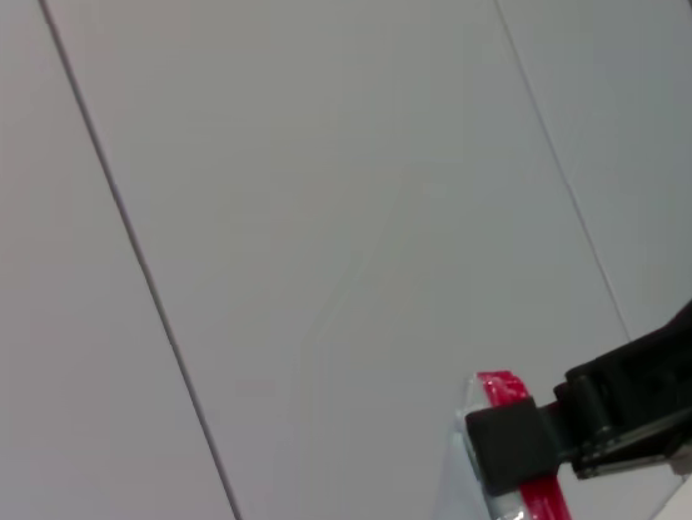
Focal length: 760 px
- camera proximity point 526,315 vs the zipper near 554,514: the zipper near 554,514
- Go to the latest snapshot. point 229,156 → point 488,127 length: 0.243 m
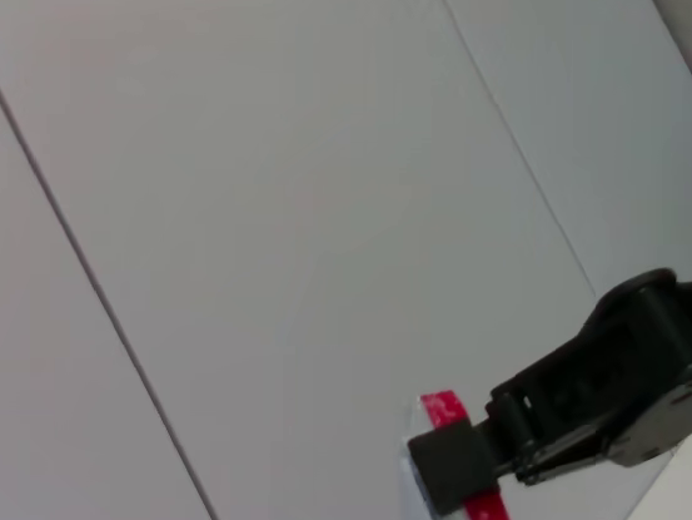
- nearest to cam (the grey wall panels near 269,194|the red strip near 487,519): the red strip
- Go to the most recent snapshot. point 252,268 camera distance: 0.456 m
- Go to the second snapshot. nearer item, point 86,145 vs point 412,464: point 412,464
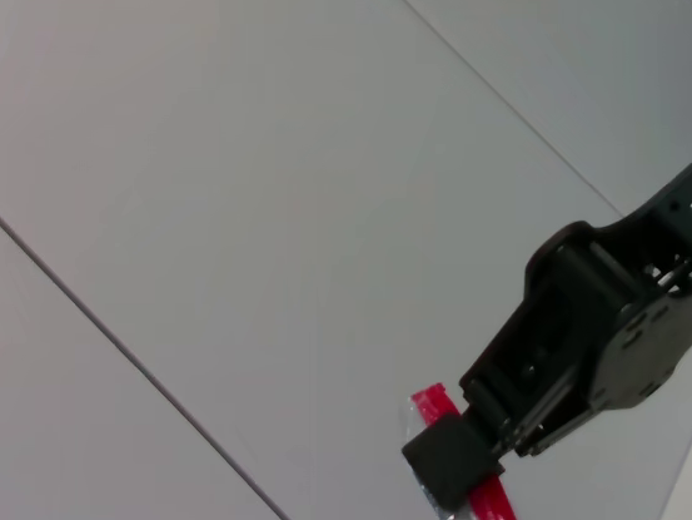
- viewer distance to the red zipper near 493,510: 0.182 m
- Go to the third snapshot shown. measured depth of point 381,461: 0.455 m
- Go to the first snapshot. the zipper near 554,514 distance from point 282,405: 0.269 m
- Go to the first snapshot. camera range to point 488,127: 0.596 m
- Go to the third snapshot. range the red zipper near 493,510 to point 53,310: 0.295 m
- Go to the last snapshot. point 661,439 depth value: 0.563 m
